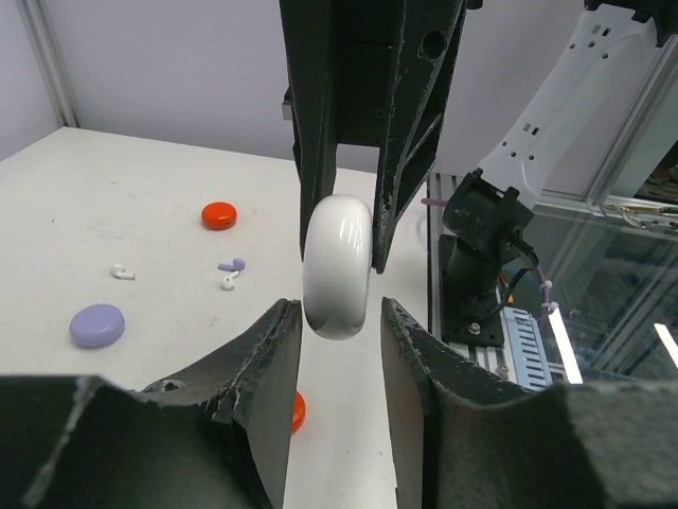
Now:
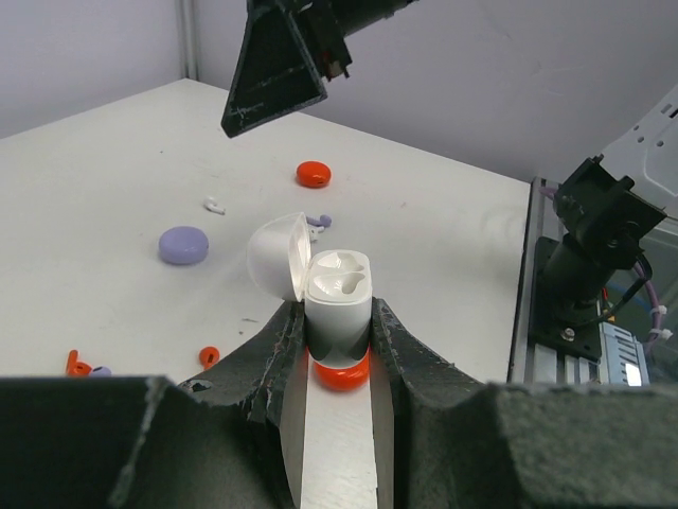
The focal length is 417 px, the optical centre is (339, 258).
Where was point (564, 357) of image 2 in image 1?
[474, 349]
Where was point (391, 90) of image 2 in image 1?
[281, 112]
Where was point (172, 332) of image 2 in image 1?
hidden
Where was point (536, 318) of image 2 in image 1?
[446, 319]
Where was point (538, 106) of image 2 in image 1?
hidden
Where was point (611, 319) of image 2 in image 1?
[510, 301]
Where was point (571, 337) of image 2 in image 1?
[477, 330]
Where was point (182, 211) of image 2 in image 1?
[89, 285]
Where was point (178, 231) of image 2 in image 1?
[88, 312]
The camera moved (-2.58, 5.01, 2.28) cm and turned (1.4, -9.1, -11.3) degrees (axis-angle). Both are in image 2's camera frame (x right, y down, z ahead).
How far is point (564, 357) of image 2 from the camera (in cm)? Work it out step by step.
Same point in image 1: (474, 349)
Lens distortion: small
Corrected for the turn = (474, 349) rotated by (-1.4, 9.1, 11.3) degrees = (529, 399)
Shift in y = 399 - 357 = 42 px
Pixels from centre = 399 - 258 = 141 px
Depth = (focal length · move down - pixels from centre · move ahead) / shift = (417 · 5.01 - 141 · 2.28) / 42 = (2089.17 - 321.48) / 42 = 1767.69 / 42 = 42.1 cm
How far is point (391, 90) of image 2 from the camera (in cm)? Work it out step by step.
Same point in image 1: (281, 112)
Lens distortion: small
Corrected for the turn = (281, 112) rotated by (-1.4, 9.1, 11.3) degrees = (376, 122)
Shift in y = 122 - 90 = 32 px
Pixels from centre = 122 - 258 = -136 px
Depth = (focal length · move down - pixels from centre · move ahead) / shift = (417 · 5.01 - (-136) · 2.28) / 32 = (2089.17 - (-310.08)) / 32 = 2399.25 / 32 = 75.0 cm
